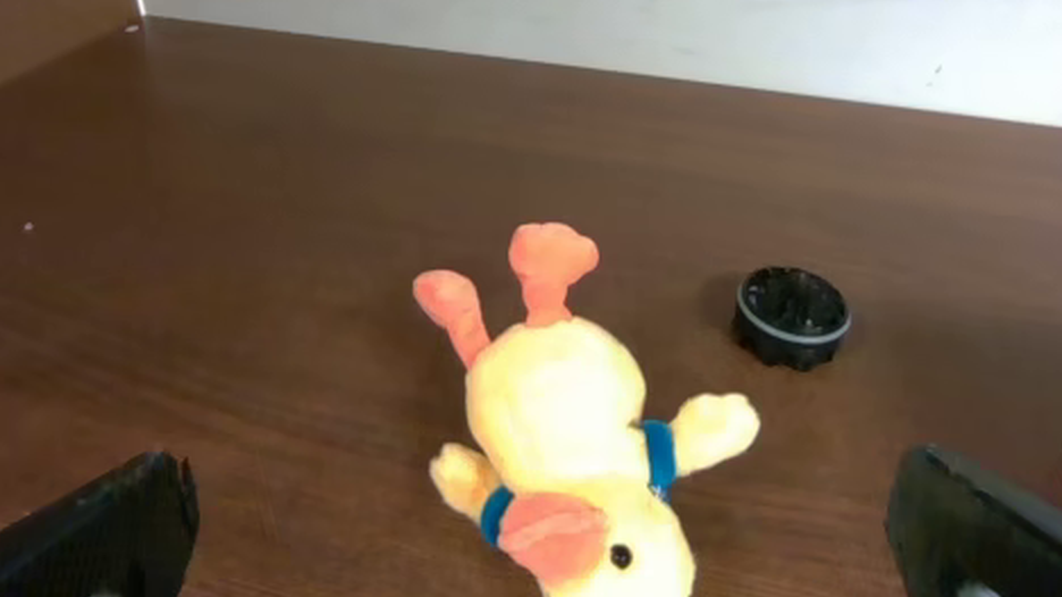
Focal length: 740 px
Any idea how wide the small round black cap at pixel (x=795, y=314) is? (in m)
0.054 m
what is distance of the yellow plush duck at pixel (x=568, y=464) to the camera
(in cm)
24.1 cm
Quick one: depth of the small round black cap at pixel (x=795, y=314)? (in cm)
35.5 cm
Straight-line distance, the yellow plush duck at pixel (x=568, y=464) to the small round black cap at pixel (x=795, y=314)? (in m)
0.164 m
